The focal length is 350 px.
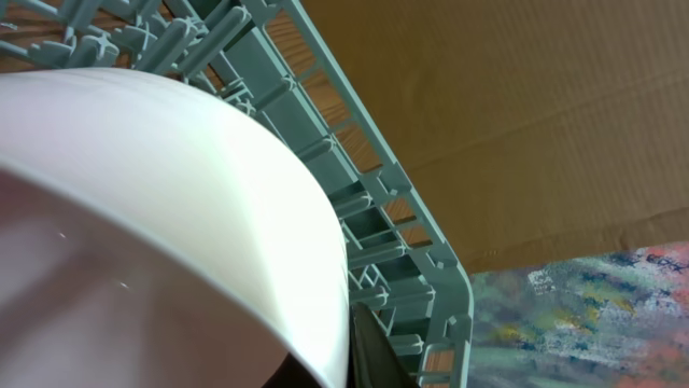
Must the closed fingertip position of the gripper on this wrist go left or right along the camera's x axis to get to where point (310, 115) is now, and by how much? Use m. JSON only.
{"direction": "left", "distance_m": 0.027}

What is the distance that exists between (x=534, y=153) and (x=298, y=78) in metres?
0.32

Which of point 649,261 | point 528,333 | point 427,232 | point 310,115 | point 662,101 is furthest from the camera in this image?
point 528,333

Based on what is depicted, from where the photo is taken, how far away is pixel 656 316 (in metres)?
0.49

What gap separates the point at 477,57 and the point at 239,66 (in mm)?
277

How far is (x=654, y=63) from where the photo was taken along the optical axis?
35.4 cm

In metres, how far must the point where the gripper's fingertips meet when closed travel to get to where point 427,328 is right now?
0.28

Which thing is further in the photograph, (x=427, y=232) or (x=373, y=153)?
(x=427, y=232)

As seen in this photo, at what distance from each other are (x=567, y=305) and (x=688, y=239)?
181 mm

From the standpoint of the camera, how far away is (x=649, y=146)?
0.39m

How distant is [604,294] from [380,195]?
418mm

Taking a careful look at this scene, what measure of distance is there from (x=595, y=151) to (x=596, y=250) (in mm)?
146

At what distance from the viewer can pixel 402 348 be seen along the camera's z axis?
26.1 centimetres

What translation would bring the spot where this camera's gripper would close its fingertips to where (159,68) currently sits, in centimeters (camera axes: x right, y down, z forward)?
(-10.9, -10.9, 11.4)

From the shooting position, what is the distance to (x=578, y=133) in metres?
0.41

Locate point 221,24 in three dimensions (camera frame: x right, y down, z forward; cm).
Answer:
(-8.0, -11.3, 23.2)

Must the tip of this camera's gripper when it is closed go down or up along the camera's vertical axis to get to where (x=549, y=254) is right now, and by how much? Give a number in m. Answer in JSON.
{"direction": "down", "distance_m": 0.055}

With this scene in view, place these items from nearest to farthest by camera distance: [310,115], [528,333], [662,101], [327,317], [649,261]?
[327,317] → [310,115] → [662,101] → [649,261] → [528,333]

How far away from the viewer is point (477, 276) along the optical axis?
57.5 centimetres

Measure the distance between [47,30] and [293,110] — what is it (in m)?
0.17

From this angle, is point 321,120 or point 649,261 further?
point 649,261

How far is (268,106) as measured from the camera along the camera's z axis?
0.31m

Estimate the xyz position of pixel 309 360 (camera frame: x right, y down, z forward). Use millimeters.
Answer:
(-6, 29, 60)

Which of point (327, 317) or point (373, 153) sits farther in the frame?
point (373, 153)

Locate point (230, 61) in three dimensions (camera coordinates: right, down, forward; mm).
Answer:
(-96, -113, 302)

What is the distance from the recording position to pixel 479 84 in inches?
16.79

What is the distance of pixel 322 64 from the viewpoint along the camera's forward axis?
280 millimetres
